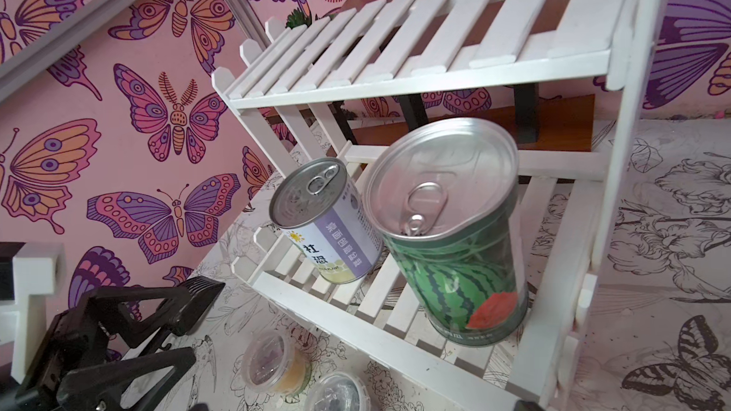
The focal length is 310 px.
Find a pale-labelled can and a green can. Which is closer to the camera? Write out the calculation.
Pale-labelled can: at (317, 200), depth: about 25.1 cm
Green can: at (440, 198), depth: about 14.5 cm
Depths: 14.5 < 25.1
Closer to the camera: green can
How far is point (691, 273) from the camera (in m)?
0.30
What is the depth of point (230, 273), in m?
0.62
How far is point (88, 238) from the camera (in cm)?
59.3
